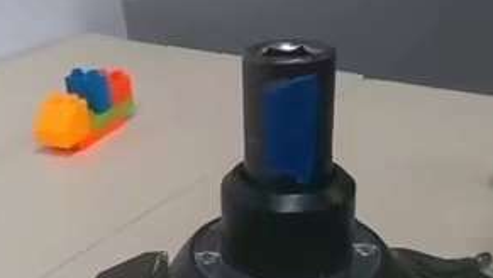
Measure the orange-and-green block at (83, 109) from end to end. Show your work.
Actual size ≈ 6.3 cm
Edges: (83, 70), (83, 148)
Size in the image = 148 - 70 = 78 px
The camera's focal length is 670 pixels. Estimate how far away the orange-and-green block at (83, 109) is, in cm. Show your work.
Distance = focal length * actual size / size in the image = 670 * 6.3 / 78 = 54.1 cm
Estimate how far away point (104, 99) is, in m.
0.53
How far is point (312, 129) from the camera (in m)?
0.08
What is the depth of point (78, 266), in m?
0.37
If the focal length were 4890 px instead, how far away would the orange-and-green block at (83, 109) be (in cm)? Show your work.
Distance = focal length * actual size / size in the image = 4890 * 6.3 / 78 = 395.0 cm
